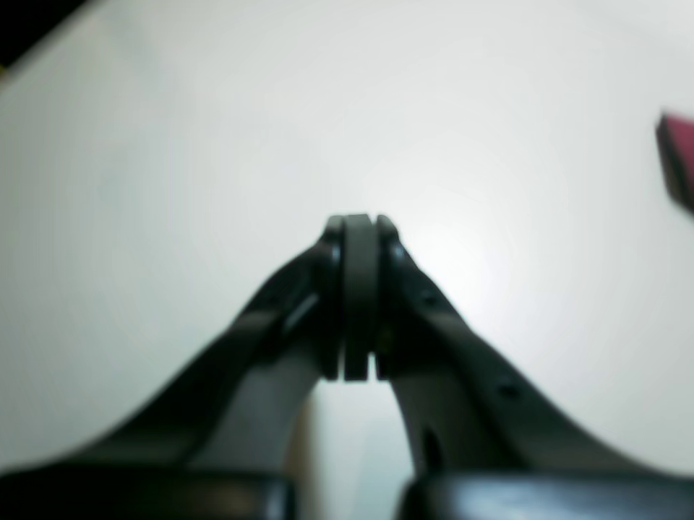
the surface at <626, 356> z distance from camera (cm): 15.7
deeper of the surface at <535, 296> and the surface at <214, 384>: surface at <535, 296>
the surface at <528, 357> depth value (cm): 15.5
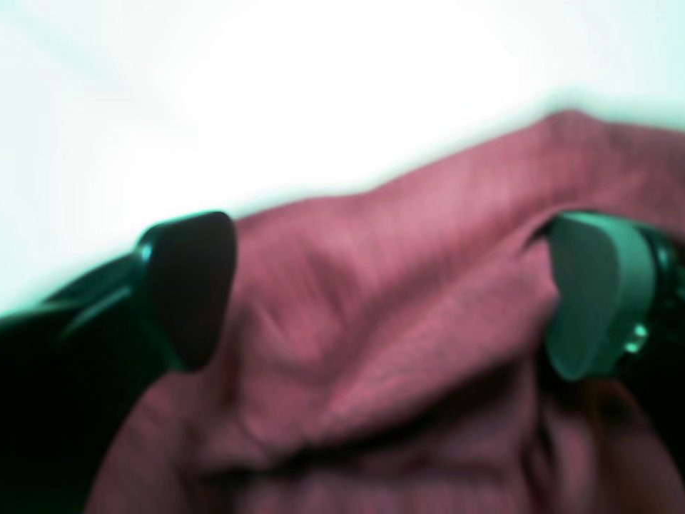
the surface at <237, 27> z distance from camera (cm): 22.7
the surface at <207, 80> depth value (cm): 21.6
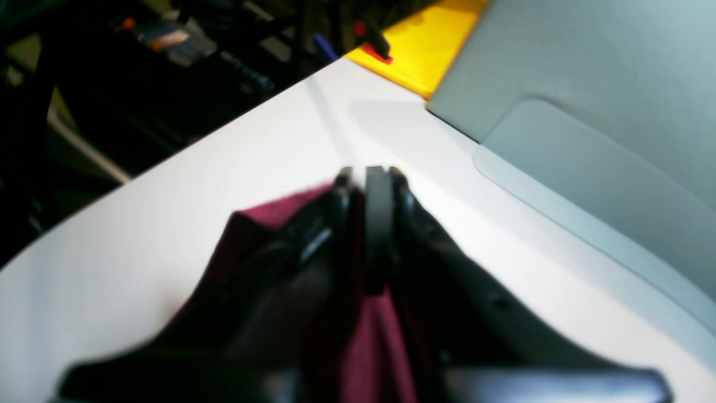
the surface at <175, 232> z distance from camera (cm): 26.8
the surface at <252, 165> depth value (cm): 33.2
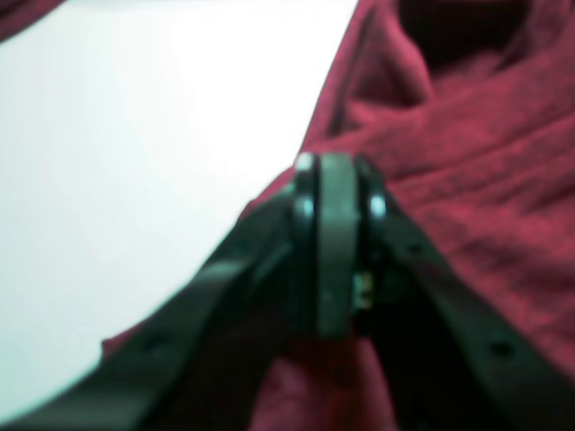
the surface at <352, 146> z distance from camera (cm): 11.9
the surface at <518, 164> depth value (cm): 10.8
